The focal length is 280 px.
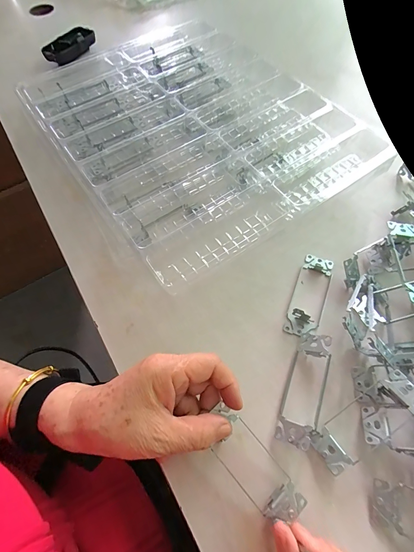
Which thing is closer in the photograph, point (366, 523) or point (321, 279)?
point (366, 523)

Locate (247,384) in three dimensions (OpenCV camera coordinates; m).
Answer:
(0.041, 0.110, 0.280)

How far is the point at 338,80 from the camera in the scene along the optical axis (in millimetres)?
508

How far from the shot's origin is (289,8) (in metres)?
0.593

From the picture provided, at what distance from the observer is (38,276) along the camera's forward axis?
3.682 feet

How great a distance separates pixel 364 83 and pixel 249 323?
1.726 feet

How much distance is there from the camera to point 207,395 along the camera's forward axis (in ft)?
0.814

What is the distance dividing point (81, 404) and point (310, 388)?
21.2 cm

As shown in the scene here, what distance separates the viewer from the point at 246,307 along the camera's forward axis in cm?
31.4

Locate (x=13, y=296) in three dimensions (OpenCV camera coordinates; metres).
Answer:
(-0.760, 0.079, 1.086)

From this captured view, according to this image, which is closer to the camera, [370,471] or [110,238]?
[370,471]

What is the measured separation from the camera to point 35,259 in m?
1.063

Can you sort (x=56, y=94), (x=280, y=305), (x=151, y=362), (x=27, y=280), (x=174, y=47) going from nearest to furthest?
(x=151, y=362) → (x=280, y=305) → (x=56, y=94) → (x=174, y=47) → (x=27, y=280)

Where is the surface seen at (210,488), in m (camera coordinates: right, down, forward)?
(0.003, 0.187, 0.243)

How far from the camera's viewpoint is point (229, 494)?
0.241 m

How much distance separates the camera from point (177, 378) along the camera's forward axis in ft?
0.725

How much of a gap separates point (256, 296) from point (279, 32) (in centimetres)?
55.4

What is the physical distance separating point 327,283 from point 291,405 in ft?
0.478

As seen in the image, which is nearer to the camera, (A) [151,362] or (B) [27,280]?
(A) [151,362]

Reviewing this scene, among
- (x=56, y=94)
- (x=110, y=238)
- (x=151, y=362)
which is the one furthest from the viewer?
(x=56, y=94)

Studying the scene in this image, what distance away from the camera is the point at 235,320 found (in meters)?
0.308

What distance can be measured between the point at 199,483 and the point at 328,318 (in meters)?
0.208
